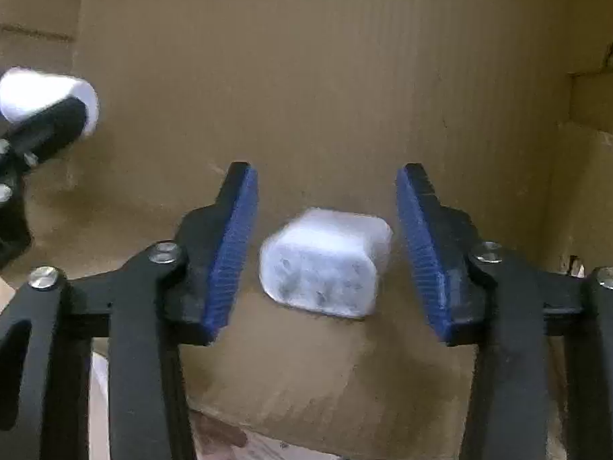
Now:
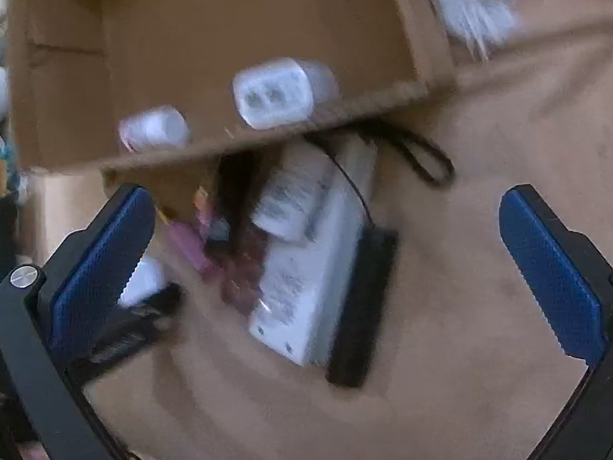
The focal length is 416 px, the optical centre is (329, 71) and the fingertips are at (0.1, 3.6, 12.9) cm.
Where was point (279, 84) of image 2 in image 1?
[332, 268]
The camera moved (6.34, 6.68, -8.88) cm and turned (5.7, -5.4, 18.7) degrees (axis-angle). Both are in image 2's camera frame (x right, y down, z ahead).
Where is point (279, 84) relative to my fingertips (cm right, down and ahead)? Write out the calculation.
In image 1: (332, 268)
Lens distortion: large, but it has little effect on this depth
Corrected for the turn = (332, 268) rotated by (-5.7, 5.4, -18.7) degrees = (446, 305)
Shift in y = 305 − 84 = 221 px
Pixels from centre = 305 − 71 = 234 px
Depth = (focal length × move down − pixels from centre × move ahead) ÷ shift = (416 × 6.68 − 234 × (-8.88)) ÷ 221 = (2778.88 − (-2077.92)) ÷ 221 = 4856.8 ÷ 221 = 22.0 cm
Right of the camera = (x − centre x) × depth ÷ focal length = (279 − 329) × 22.0 ÷ 416 = -2.6 cm
Down from the camera = (y − centre y) × depth ÷ focal length = (84 − 71) × 22.0 ÷ 416 = 0.7 cm
Offset = (right, down, depth) − fingertips = (-2.6, 0.7, 22.0) − (0.1, 3.6, 12.9) = (-2.7, -2.9, 9.1) cm
Would closing now pinch that exact spot? no
